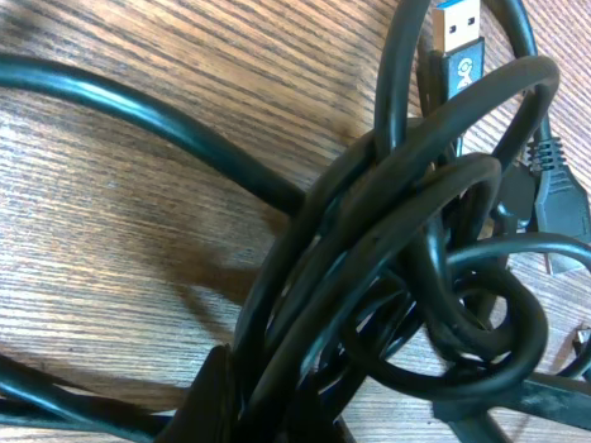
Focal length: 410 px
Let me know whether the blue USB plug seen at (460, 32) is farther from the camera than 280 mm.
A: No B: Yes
A: No

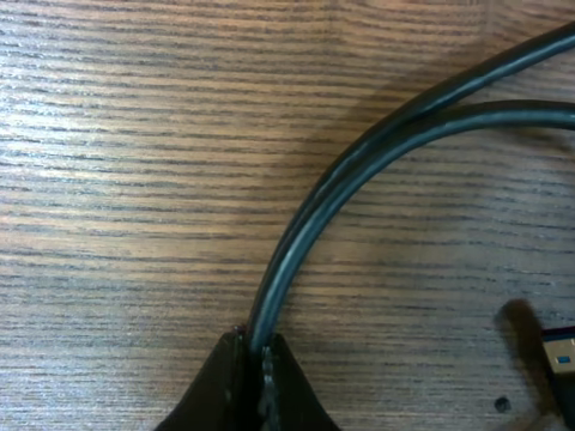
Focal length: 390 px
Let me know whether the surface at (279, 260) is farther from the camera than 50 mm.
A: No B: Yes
B: Yes

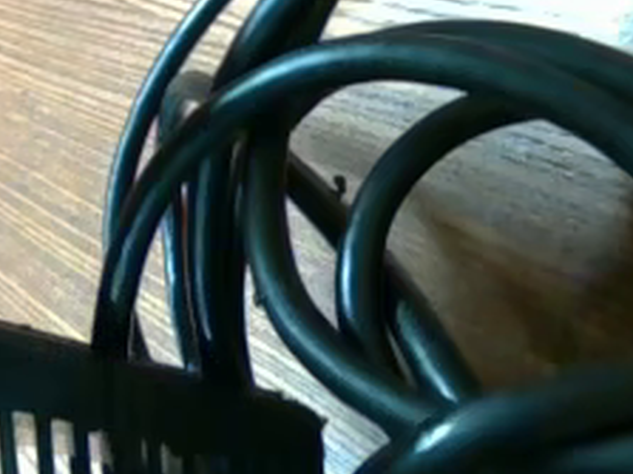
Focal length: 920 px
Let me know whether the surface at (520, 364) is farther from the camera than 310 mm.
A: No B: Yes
A: No

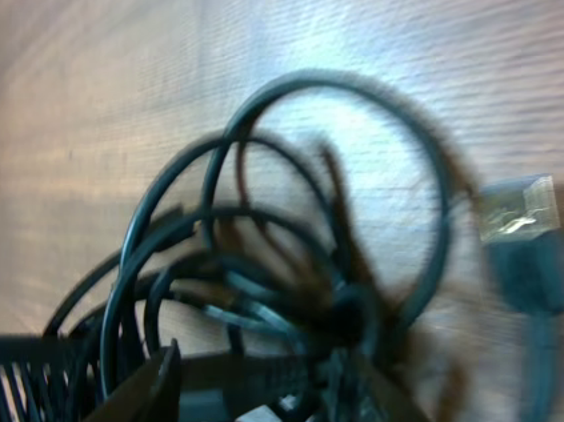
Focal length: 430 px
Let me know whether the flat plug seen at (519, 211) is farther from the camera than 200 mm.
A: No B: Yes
A: No

